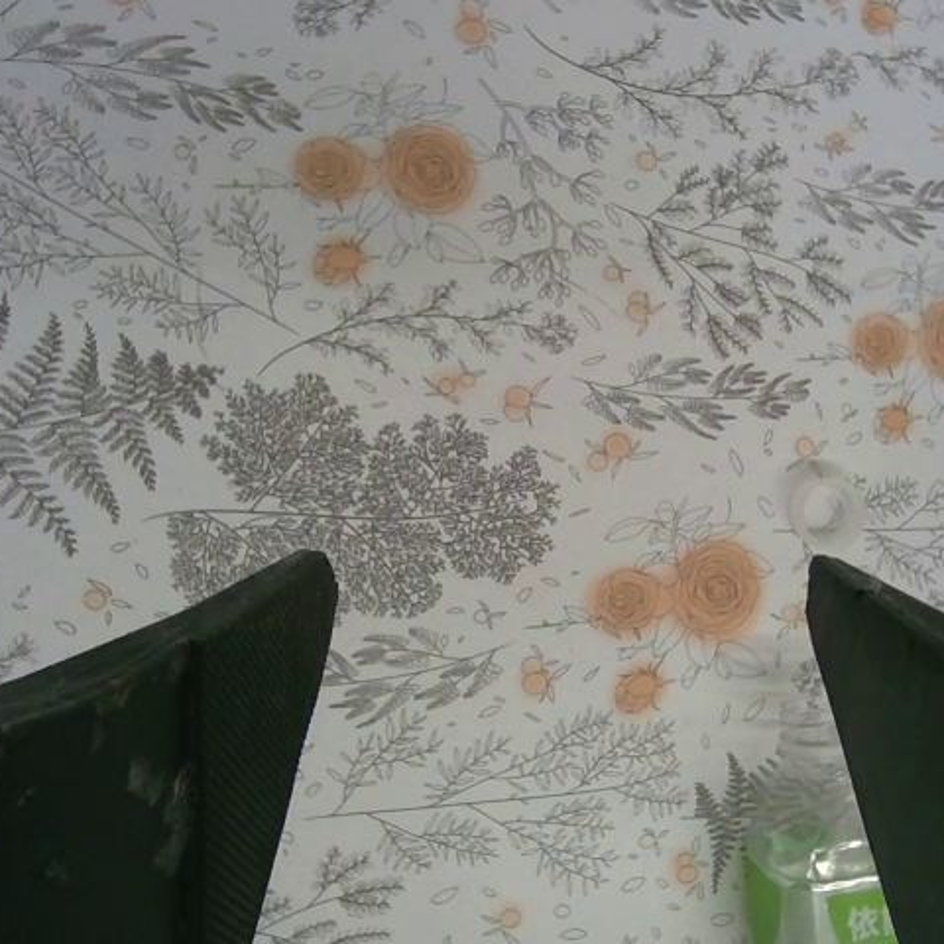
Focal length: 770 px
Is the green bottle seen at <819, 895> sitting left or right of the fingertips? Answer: right
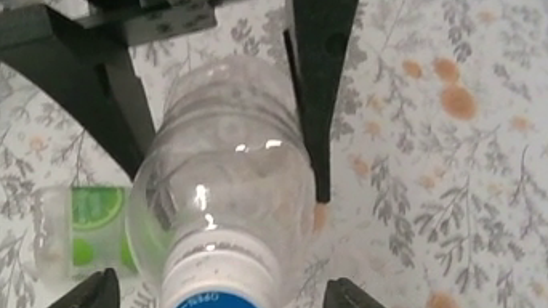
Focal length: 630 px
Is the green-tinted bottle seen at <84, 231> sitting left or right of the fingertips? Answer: left
